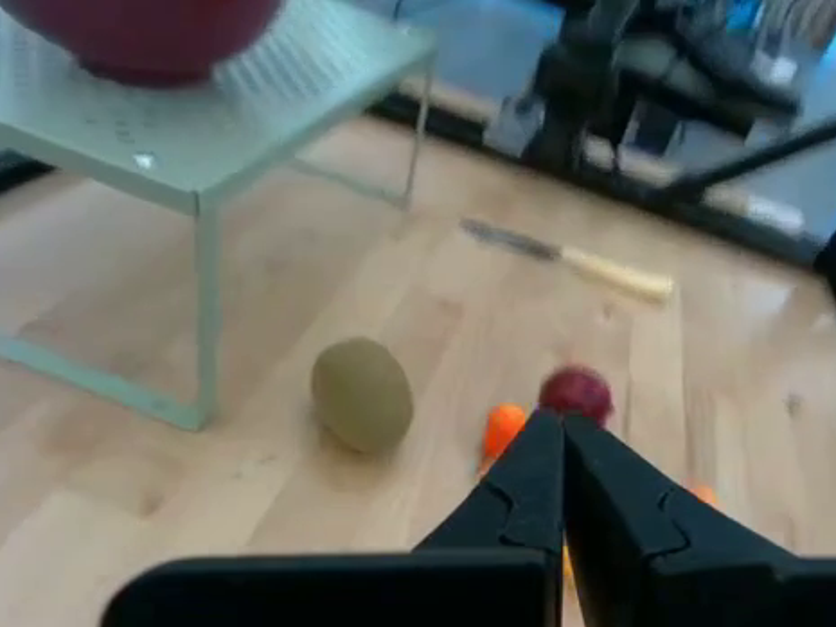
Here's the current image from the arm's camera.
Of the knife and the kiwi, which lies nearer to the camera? kiwi
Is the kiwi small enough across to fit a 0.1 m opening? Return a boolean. True
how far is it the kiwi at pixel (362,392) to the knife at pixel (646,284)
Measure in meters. 0.325
